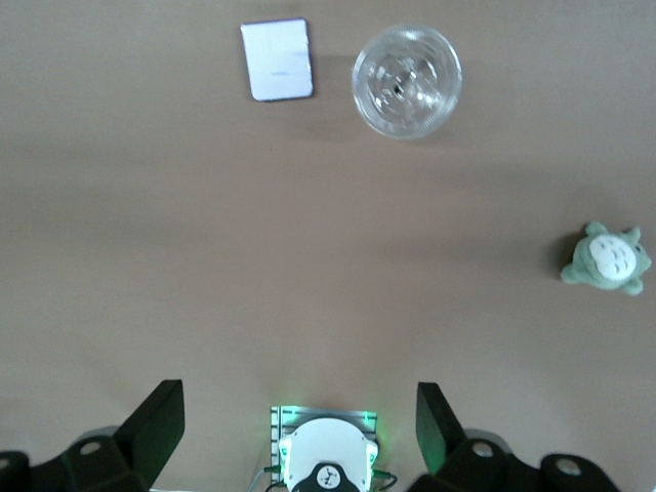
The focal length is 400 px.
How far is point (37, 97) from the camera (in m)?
0.513
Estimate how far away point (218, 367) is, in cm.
69.6
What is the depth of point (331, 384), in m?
0.706
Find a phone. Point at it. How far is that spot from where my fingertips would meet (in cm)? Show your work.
Where the fingertips would meet: at (304, 392), depth ≈ 16.4 cm
Phone: at (276, 59), depth ≈ 48.0 cm
Forward = object depth − fingertip depth = 48.0 − 16.4 = 31.6 cm
Right of the fingertips ≈ -5.5 cm
Down from the fingertips ≈ -28.8 cm
Straight-line distance = √(forward² + right² + down²) = √(31.6² + (-5.5)² + (-28.8)²) = 43.1 cm
